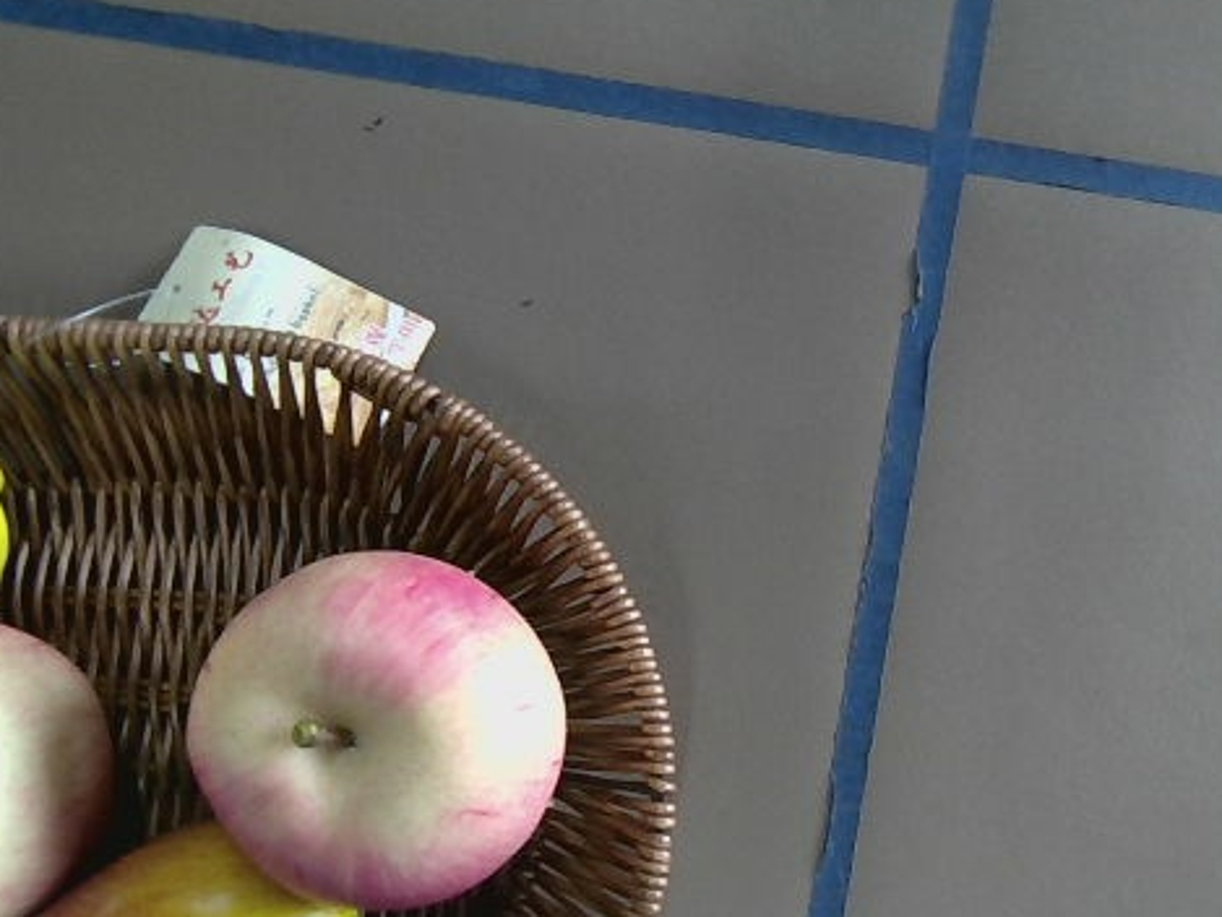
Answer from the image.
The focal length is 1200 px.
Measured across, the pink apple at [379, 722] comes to 79 mm.
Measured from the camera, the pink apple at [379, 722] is 252 mm away.
